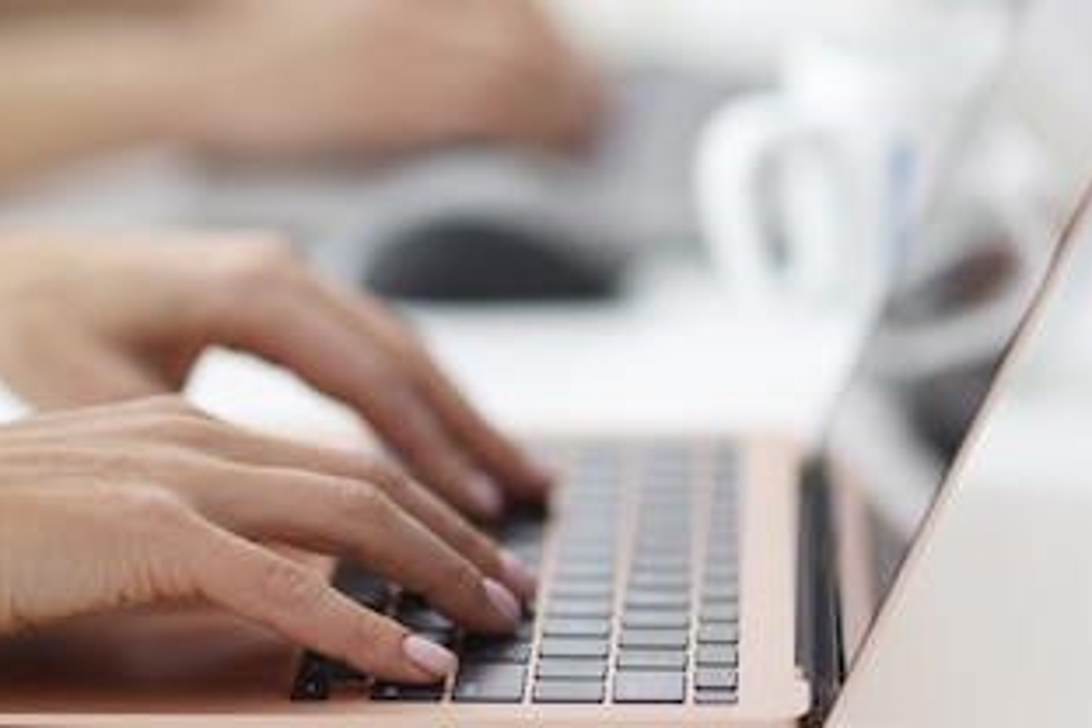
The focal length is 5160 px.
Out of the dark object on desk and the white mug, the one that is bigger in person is the white mug.
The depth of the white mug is 1.94 meters.
